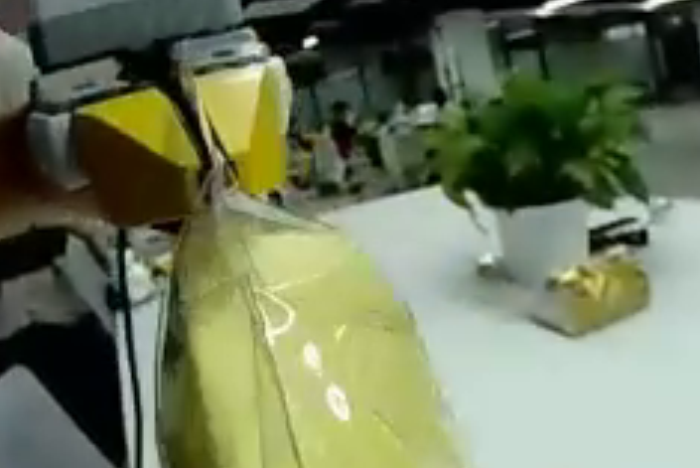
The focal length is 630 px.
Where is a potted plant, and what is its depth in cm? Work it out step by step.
Position in the image: (540, 153)
Endpoints: (509, 82), (585, 228)
Size in pixels = √((585 - 509)² + (228 - 82)²) = 165 px
Actual size ≈ 24.5 cm
Distance = focal length × actual size / size in pixels = 630 × 24.5 / 165 = 93.5 cm
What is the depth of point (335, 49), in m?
5.577
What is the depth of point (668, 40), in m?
5.160
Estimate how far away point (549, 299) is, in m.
0.766
